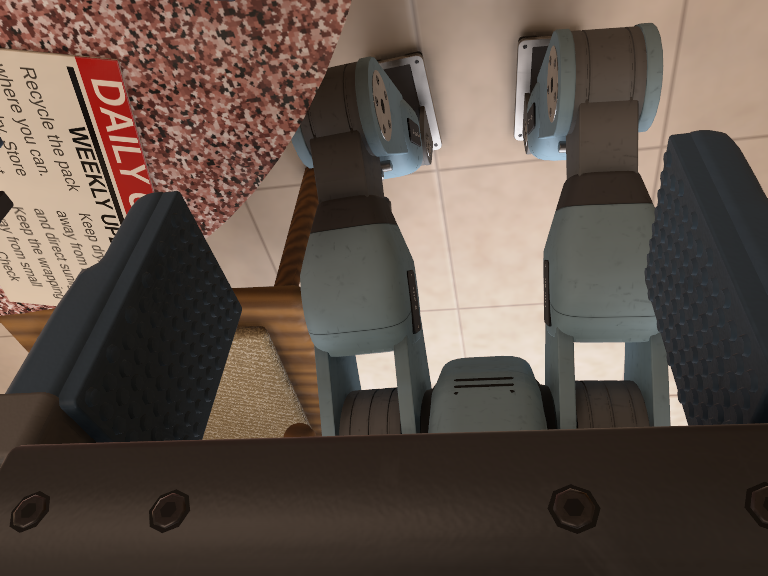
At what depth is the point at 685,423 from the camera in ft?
7.037

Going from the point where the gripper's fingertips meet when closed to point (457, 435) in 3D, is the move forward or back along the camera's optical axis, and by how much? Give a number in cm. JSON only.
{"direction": "back", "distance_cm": 6.3}

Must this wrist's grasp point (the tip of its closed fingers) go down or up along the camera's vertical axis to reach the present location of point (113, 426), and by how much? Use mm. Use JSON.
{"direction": "down", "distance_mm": 34}

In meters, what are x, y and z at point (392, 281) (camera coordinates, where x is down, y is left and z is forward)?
(-0.008, -0.010, 0.752)

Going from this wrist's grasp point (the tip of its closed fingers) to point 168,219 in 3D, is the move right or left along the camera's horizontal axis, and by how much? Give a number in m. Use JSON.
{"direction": "left", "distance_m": 0.050}

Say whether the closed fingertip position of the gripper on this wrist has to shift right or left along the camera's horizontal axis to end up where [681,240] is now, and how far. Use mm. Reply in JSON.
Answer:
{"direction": "right", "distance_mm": 44}

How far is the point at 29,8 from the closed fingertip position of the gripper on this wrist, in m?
0.488

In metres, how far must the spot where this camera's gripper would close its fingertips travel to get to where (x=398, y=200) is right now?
1.406

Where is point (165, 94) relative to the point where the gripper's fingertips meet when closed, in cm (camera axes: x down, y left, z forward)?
(-15.3, 19.3, 38.7)

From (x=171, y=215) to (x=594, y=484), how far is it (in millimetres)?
95

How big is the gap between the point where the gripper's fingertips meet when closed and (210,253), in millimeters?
47

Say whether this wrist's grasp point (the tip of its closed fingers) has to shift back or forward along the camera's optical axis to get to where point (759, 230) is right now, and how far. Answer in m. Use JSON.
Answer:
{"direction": "back", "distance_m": 0.043}

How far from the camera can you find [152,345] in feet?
0.364

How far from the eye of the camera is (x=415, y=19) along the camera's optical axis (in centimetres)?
119.0

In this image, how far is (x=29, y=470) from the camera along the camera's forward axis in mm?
75

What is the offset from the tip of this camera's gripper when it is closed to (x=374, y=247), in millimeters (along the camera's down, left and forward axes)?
(-39, 19, 627)

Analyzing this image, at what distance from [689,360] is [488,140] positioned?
1.328 metres

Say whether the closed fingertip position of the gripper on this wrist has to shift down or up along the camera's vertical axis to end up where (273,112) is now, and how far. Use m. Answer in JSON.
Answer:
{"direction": "up", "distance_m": 0.139}

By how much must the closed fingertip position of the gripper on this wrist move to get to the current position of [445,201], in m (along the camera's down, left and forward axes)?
(-0.203, -0.145, 1.381)

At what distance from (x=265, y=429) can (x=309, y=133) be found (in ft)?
2.599
